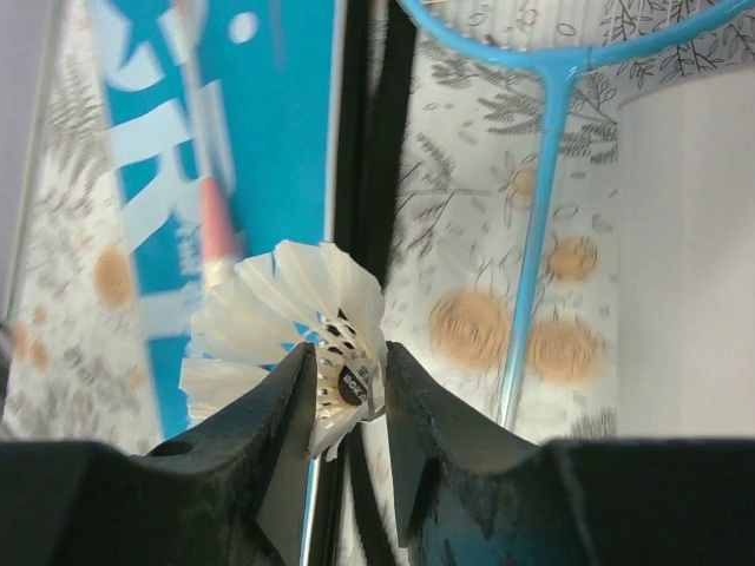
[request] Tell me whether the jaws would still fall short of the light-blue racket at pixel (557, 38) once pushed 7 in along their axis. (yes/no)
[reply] No
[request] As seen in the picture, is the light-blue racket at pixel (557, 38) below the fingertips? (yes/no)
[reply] No.
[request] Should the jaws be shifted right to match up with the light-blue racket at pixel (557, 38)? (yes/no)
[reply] Yes
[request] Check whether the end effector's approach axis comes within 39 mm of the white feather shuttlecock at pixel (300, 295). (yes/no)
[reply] Yes
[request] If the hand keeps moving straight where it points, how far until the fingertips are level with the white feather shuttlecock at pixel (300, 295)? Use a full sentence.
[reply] The approach depth from the fingertips to the white feather shuttlecock at pixel (300, 295) is about 0.7 in.
